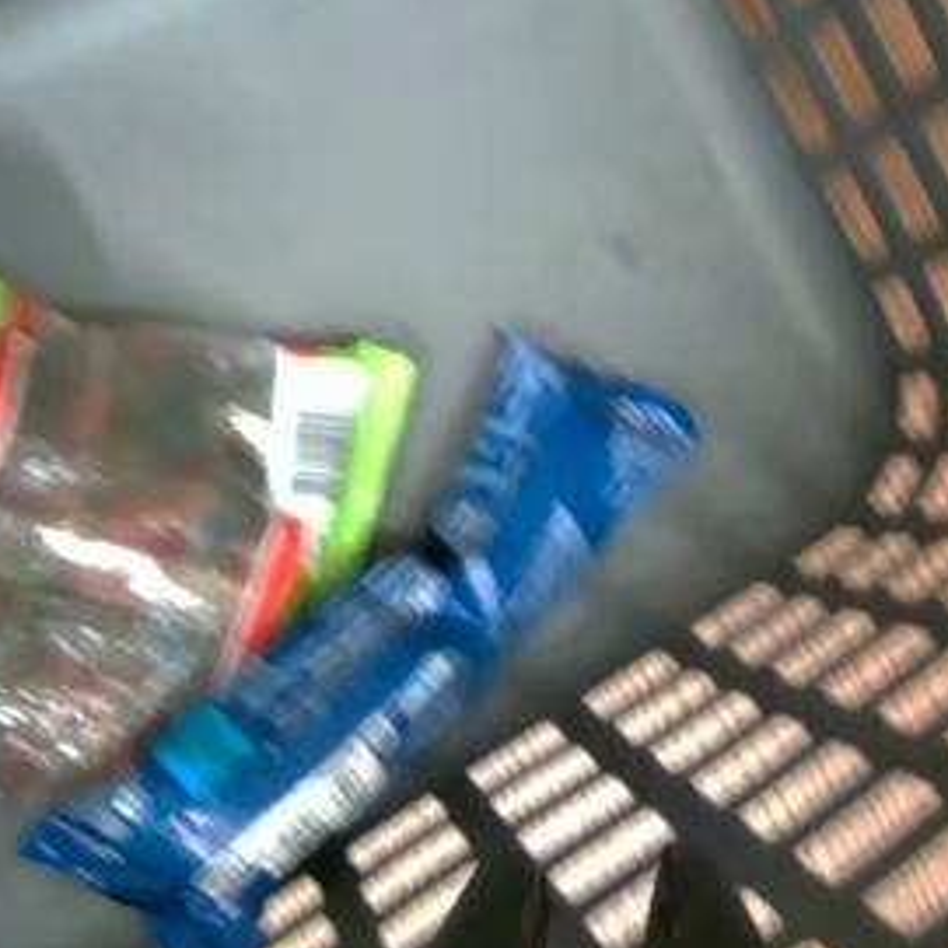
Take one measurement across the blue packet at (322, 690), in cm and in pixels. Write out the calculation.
Actual size ≈ 17.2 cm
Edge pixels: (138, 905), (594, 374)
Apparent size = √((594 − 138)² + (905 − 374)²) = 700 px
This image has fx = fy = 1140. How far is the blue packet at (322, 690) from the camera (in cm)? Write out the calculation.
Distance from the camera = focal length × actual size / apparent size = 1140 × 17.2 / 700 = 28.0 cm
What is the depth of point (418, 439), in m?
0.315
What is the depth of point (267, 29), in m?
0.304
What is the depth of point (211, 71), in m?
0.300
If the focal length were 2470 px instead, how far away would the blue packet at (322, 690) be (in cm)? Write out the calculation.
Distance from the camera = focal length × actual size / apparent size = 2470 × 17.2 / 700 = 60.7 cm
